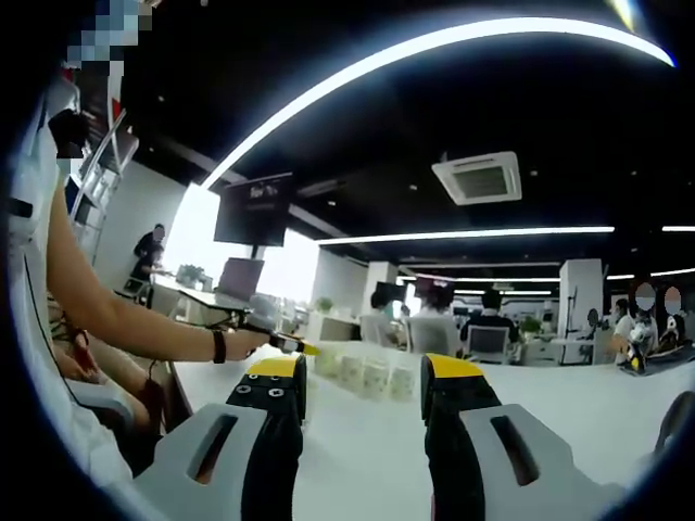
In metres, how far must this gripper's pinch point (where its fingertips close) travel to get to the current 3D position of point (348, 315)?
5.20

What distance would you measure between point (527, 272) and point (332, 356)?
6.21 m

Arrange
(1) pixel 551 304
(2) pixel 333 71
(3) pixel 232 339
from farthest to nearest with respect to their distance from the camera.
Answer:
(1) pixel 551 304, (2) pixel 333 71, (3) pixel 232 339

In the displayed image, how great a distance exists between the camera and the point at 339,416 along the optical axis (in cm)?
34.6

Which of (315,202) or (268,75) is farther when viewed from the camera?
(315,202)

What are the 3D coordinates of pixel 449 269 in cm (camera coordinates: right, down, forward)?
(244.1, 47.5, 605.1)

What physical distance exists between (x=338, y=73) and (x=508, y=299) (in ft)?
20.40

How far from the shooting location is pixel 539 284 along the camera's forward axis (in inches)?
187.12

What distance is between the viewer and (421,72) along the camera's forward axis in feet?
5.06

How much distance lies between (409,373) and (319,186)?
385.9 cm

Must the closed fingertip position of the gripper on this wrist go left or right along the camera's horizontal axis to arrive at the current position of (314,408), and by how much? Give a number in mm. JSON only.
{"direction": "left", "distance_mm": 100}

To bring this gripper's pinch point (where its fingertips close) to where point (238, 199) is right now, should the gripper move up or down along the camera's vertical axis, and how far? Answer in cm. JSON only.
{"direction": "up", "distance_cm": 35.2}

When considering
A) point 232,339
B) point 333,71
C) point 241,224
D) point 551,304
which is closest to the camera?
point 232,339

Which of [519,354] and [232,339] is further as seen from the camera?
[519,354]

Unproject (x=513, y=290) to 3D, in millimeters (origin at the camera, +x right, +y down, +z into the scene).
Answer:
(4086, 1016, 5160)

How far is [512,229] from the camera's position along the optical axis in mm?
3333

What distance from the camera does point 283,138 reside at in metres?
2.87

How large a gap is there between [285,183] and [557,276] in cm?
651.2

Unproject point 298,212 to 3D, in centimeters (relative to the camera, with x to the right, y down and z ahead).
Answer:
(-139.9, -90.4, 498.3)

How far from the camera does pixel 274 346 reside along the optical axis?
18.25 inches

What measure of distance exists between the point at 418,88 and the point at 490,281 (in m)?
5.19

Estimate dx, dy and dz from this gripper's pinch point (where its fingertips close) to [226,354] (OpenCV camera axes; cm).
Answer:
(-27.8, 14.7, 24.1)

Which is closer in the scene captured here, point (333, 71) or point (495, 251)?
point (333, 71)

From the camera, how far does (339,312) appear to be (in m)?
4.99

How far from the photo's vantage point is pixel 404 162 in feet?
9.45

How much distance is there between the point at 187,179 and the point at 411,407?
5601 mm

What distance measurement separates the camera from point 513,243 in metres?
4.16
